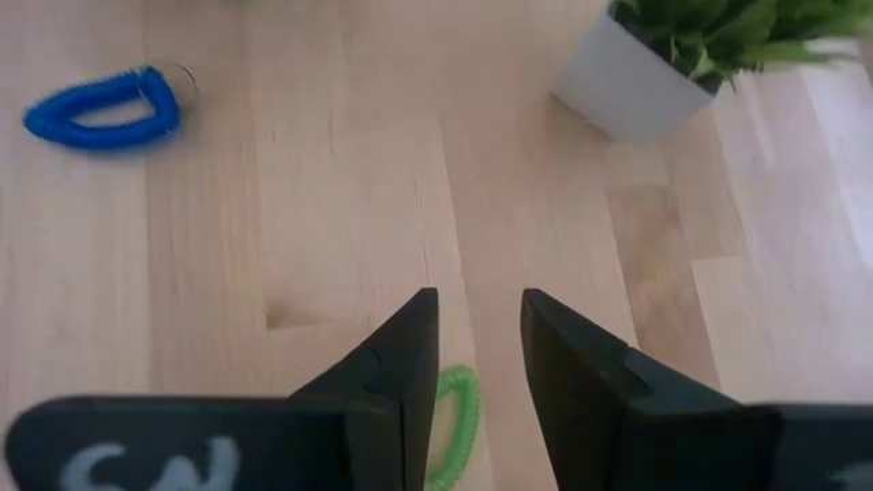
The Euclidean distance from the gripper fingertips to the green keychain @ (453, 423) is 11.6 centimeters.
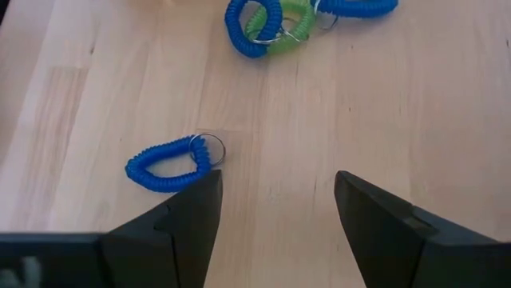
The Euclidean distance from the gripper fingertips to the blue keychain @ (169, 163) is 9.4 centimeters.
